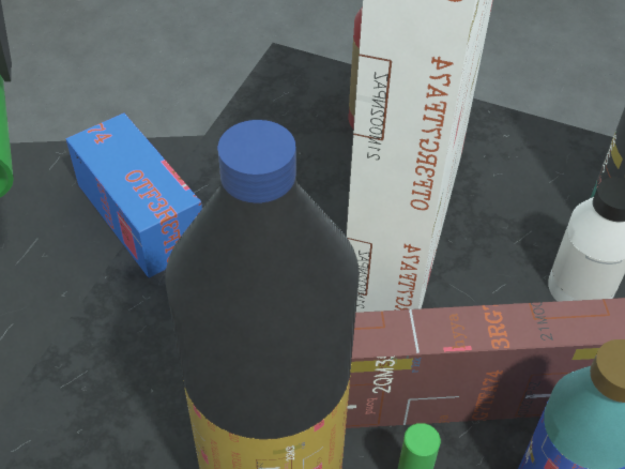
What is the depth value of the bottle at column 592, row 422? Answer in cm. 46.7
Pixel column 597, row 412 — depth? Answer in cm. 46.4
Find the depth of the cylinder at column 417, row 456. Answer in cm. 51.8
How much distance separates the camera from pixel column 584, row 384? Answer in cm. 47.0
